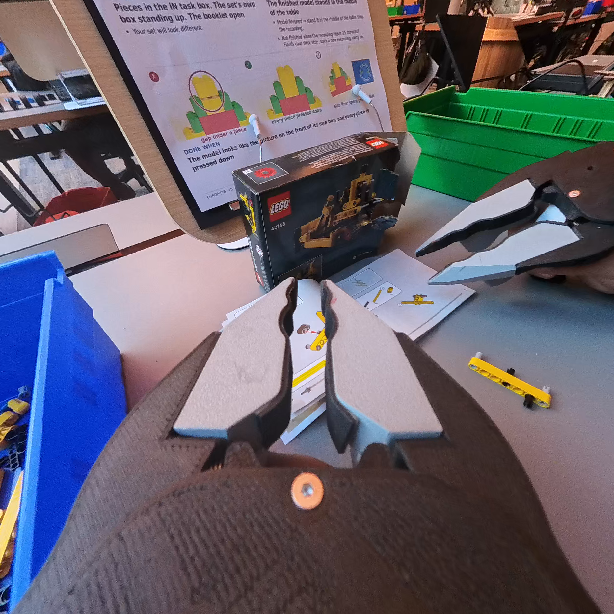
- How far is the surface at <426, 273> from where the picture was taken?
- 0.295 m
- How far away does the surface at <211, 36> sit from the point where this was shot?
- 0.227 m
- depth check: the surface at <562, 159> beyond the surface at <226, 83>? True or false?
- false
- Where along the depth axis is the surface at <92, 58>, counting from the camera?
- 0.193 m
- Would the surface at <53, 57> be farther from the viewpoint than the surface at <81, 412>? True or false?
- true
